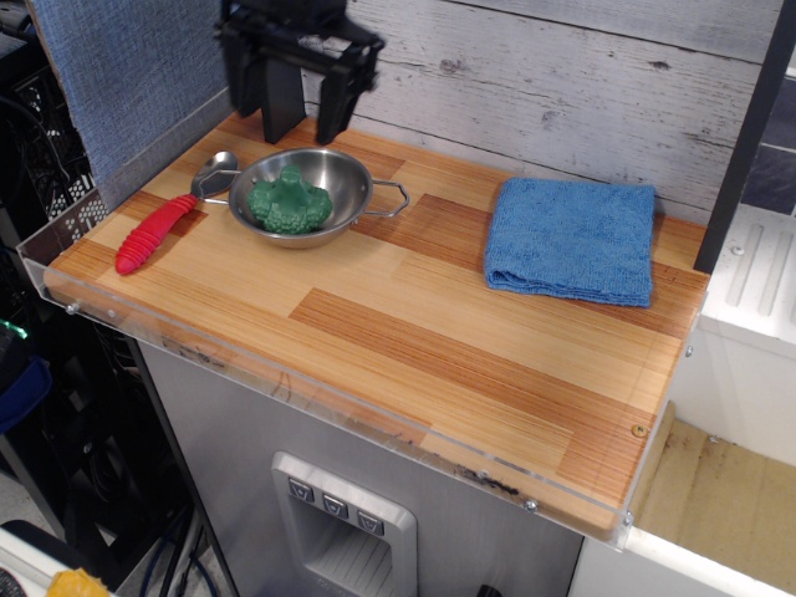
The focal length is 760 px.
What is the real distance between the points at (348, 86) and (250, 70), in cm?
6.8
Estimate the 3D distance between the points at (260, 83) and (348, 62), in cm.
7.5
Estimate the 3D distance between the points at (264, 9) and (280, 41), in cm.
2.1
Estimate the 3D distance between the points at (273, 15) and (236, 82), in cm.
4.9
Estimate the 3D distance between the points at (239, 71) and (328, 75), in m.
0.058
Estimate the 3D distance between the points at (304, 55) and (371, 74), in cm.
4.0
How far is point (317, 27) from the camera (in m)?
0.409
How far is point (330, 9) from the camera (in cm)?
41.9
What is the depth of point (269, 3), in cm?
40.7
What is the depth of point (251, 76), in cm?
44.9
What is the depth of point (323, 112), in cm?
43.0
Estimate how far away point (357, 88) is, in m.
0.424
